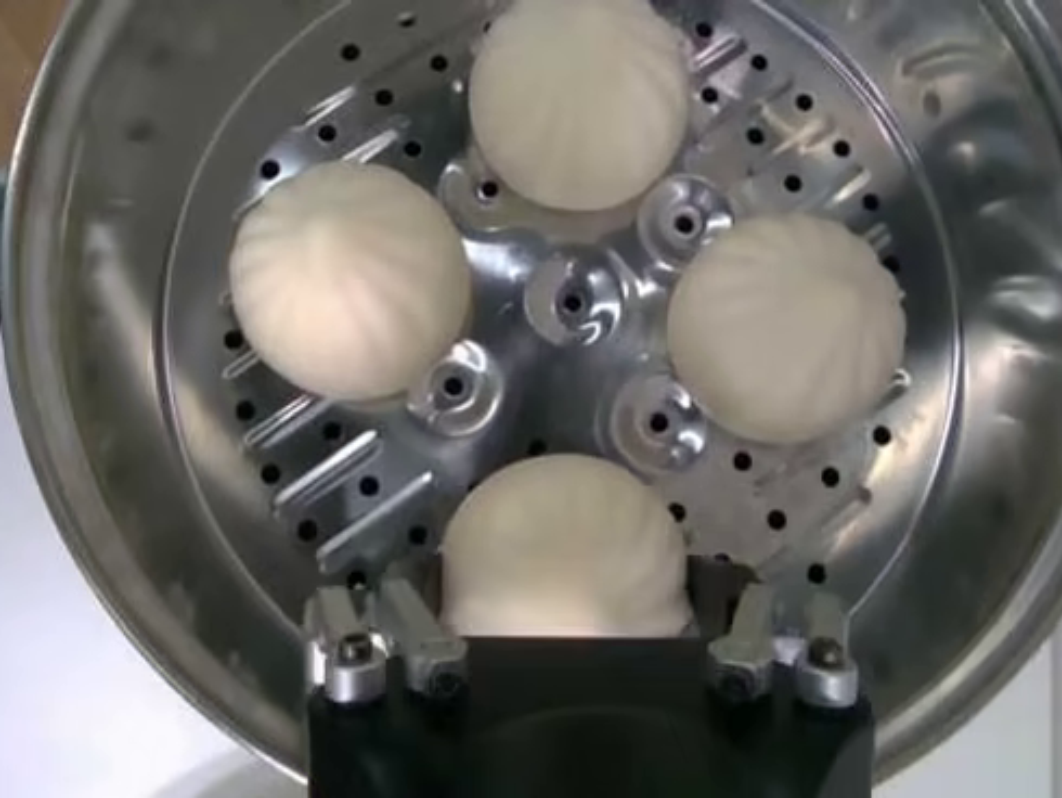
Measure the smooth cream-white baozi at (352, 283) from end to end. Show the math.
Physical size ≈ 7.2 cm
Edge pixels: (265, 196), (432, 363)
Size in pixels = sqrt((432 - 265)^2 + (363 - 196)^2) = 236 px
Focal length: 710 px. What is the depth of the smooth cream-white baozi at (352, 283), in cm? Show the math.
Distance = focal length * physical size / size in pixels = 710 * 7.2 / 236 = 21.7 cm
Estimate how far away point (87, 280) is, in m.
0.198
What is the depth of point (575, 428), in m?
0.250
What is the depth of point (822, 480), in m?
0.249
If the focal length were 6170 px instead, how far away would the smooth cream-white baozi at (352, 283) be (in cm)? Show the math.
Distance = focal length * physical size / size in pixels = 6170 * 7.2 / 236 = 188.2 cm
